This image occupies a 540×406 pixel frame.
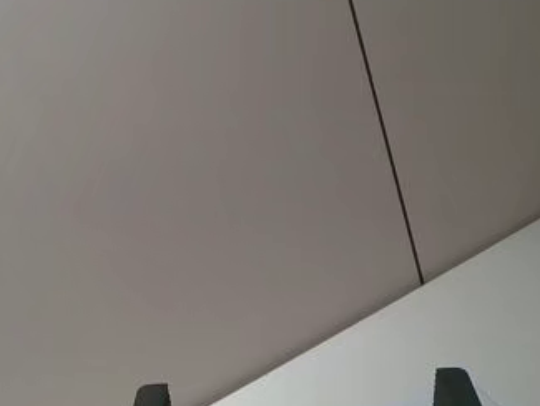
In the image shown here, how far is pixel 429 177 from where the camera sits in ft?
2.287

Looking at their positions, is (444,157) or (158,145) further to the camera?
(444,157)

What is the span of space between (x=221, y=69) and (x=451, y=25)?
0.263 metres

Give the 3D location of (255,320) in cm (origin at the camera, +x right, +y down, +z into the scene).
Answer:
(-1.4, 11.1, 62.8)

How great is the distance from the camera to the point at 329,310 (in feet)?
2.187

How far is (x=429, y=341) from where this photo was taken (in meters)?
0.611

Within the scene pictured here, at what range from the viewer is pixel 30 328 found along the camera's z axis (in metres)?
0.532

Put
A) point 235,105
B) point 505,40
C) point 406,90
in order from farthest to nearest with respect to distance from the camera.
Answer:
1. point 505,40
2. point 406,90
3. point 235,105

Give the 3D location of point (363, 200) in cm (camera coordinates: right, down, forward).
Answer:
(9.3, -0.3, 66.1)

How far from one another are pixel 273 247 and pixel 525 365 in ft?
0.790

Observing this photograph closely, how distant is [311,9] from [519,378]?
14.32 inches

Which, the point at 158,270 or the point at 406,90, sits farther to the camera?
the point at 406,90

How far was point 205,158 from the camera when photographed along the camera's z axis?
0.575 m

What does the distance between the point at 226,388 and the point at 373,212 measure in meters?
0.225

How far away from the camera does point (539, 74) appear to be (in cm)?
74.6

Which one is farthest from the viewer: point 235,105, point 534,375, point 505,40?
point 505,40

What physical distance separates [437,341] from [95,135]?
0.356 metres

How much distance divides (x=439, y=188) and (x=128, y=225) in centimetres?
33.9

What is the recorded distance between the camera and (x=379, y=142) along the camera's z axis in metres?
0.658

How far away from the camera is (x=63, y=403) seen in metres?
0.556

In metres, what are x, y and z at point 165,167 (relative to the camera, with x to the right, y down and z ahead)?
(-0.089, -0.031, 0.560)

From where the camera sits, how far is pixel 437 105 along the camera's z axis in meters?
0.685

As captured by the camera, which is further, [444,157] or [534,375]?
[444,157]
